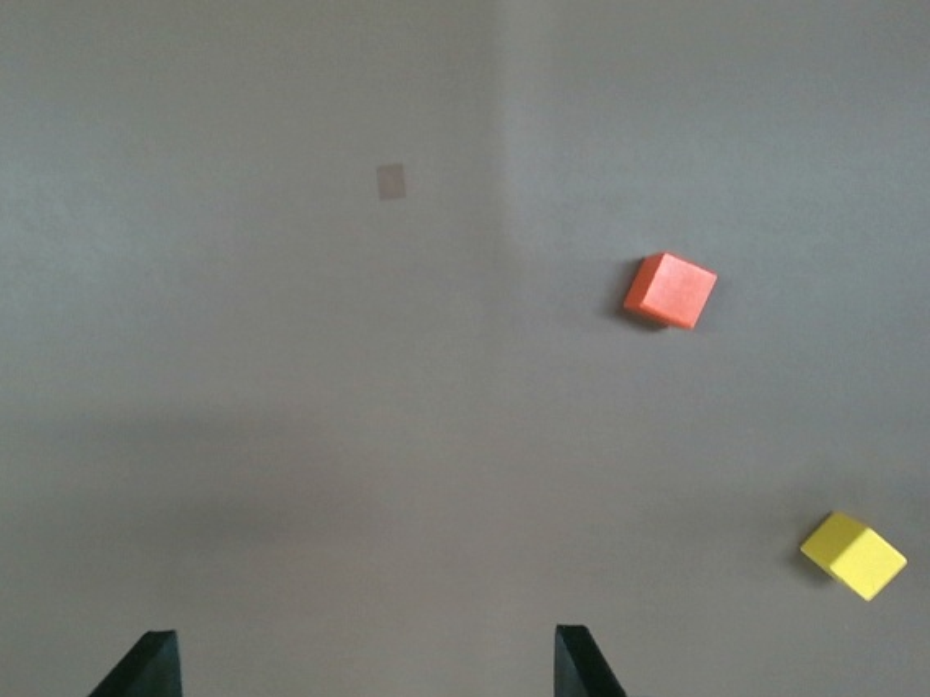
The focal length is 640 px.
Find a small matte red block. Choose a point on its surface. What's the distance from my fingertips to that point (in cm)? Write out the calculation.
Where the fingertips would meet: pixel (371, 639), depth ≈ 16.4 cm
Small matte red block: pixel (670, 290), depth ≈ 52.3 cm
Ahead = object depth - fingertip depth = 52.3 - 16.4 = 35.9 cm
Right of the fingertips ≈ 22.5 cm
Down from the fingertips ≈ -15.3 cm
Total distance = sqrt(ahead^2 + right^2 + down^2) = sqrt(35.9^2 + 22.5^2 + (-15.3)^2) = 45.0 cm
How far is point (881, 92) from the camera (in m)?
0.536
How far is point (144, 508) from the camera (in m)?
0.603
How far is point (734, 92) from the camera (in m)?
0.537
